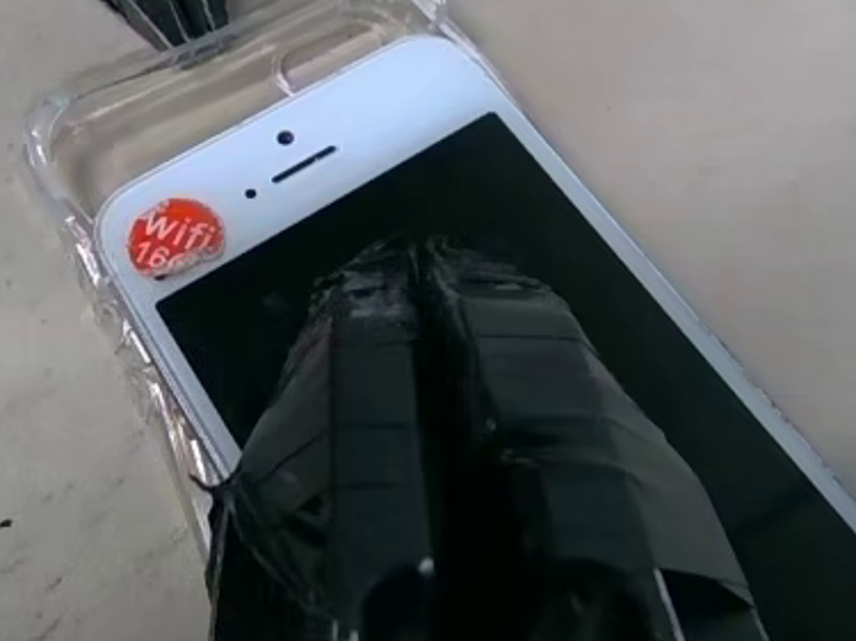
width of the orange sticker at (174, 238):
0.01 metres.
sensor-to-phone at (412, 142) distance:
0.12 metres.
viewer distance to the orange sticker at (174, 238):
0.11 metres.
